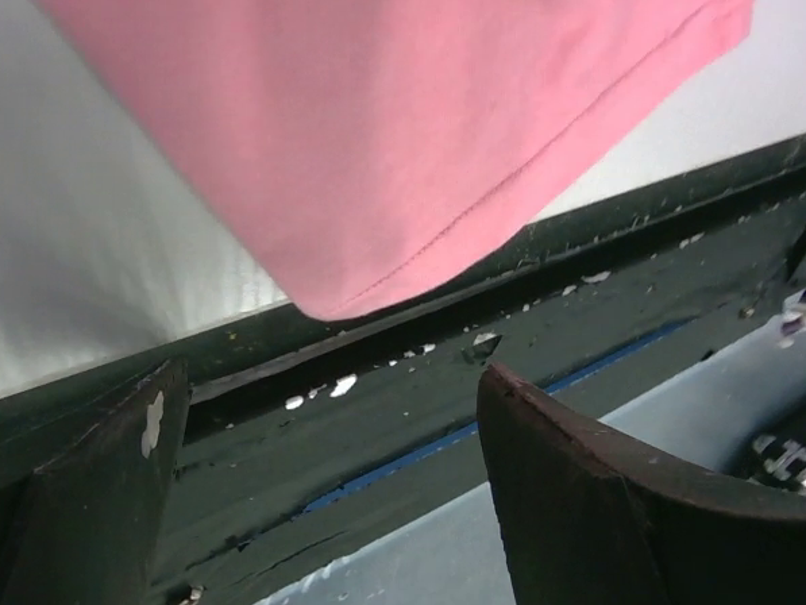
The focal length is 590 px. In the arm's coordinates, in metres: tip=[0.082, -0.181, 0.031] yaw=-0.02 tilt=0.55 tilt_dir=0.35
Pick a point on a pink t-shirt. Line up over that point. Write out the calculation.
Pink t-shirt: at (378, 112)
Going straight down, the gripper lands at: (277, 315)
Gap right in the image ≈ 0.027 m
Gap up in the image ≈ 0.057 m
Image right, in the arm's axes = (cos(yaw), sin(yaw)) = (cos(-0.02), sin(-0.02)) = (1.000, -0.020)
Image up, in the arm's axes = (-sin(yaw), cos(yaw)) = (0.020, 1.000)
Move = gap right × image right + gap up × image up = 0.027 × (1.000, -0.020) + 0.057 × (0.020, 1.000) = (0.028, 0.056) m
New position = tip + move = (0.082, -0.181) + (0.028, 0.056) = (0.110, -0.125) m
Length of the move = √(0.028² + 0.056²) = 0.063 m
Lined up before the move (within 0.02 m)? 0.063 ≥ 0.02, so no
